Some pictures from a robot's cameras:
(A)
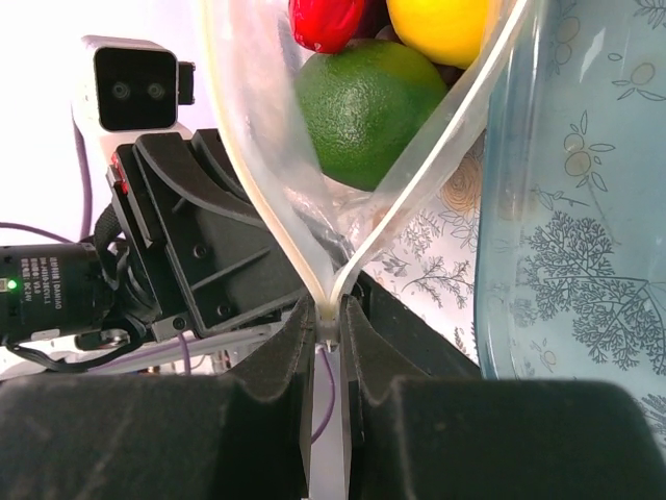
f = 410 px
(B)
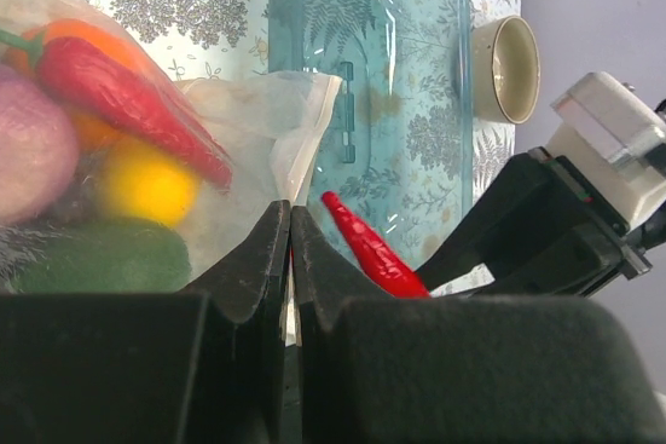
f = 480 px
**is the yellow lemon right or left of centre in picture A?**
right

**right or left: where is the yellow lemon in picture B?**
left

